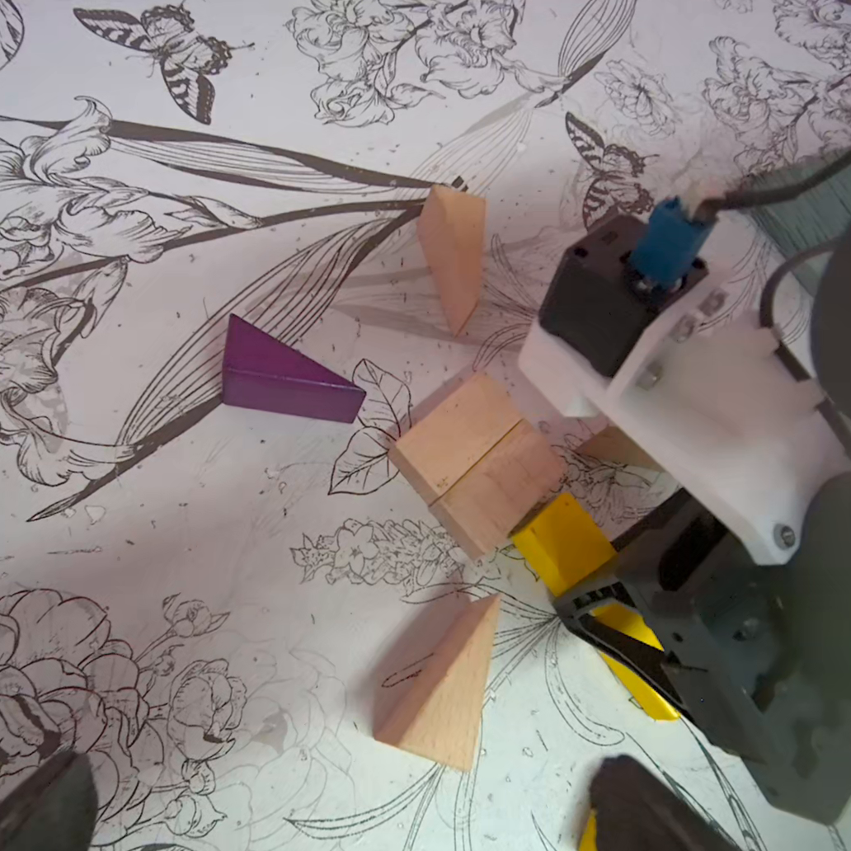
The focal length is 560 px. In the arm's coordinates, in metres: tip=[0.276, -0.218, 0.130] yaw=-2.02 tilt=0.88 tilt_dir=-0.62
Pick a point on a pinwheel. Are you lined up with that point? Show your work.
Pinwheel: pixel (477, 464)
Going straight down, the gripper lands at: (283, 751)
Error right in the image ≈ 0.078 m
Error up in the image ≈ 0.107 m
Image right, in the arm's axes = (cos(yaw), sin(yaw)) = (cos(-2.02), sin(-2.02)) = (-0.434, -0.901)
Image up, in the arm's axes = (-sin(yaw), cos(yaw)) = (0.901, -0.434)
Move = error right · image right + error up · image up = 0.078 · (-0.434, -0.901) + 0.107 · (0.901, -0.434) = (0.063, -0.117) m
New position = tip + move = (0.276, -0.218) + (0.063, -0.117) = (0.339, -0.335) m
Distance to move = √(0.063² + (-0.117)²) = 0.133 m
Lined up (within 0.02 m)? 0.133 ≥ 0.02, so no
